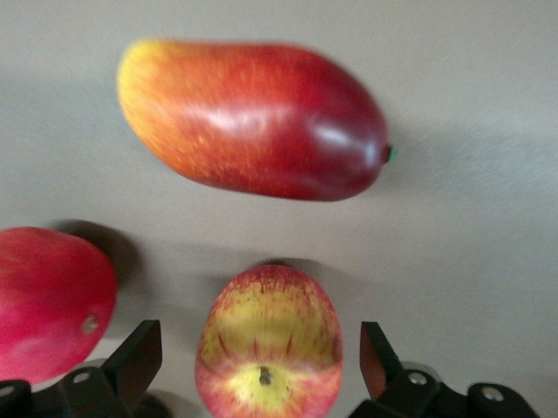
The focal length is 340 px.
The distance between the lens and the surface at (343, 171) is 133 mm.
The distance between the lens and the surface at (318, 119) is 122 mm.
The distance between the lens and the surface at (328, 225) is 189 mm.
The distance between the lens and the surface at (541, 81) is 165 mm.
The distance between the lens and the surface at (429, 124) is 173 mm.
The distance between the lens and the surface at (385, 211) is 185 mm.
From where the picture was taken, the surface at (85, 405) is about 87 mm away.
